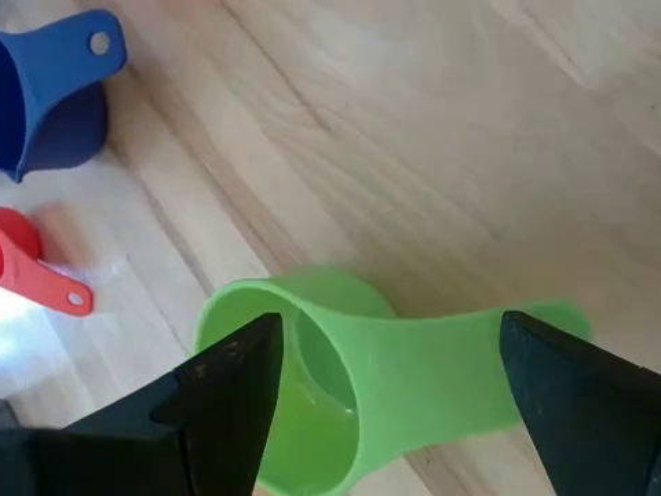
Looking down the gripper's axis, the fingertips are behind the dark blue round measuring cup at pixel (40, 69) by 0.134m.
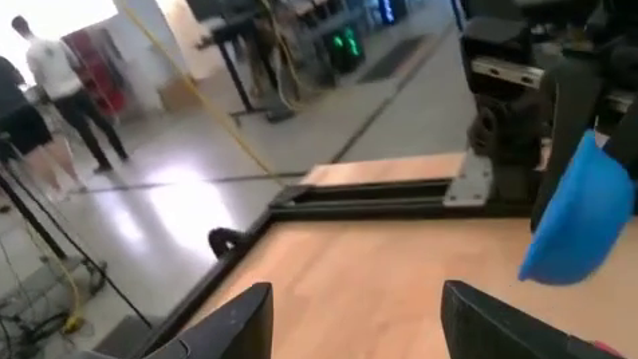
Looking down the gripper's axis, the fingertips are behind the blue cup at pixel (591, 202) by 0.041m.
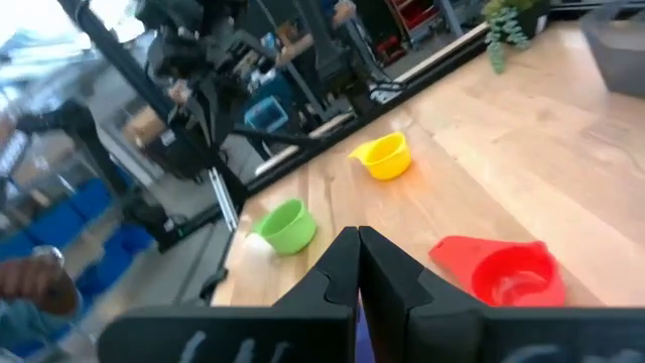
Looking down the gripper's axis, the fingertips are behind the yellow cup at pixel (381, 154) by 0.376m.
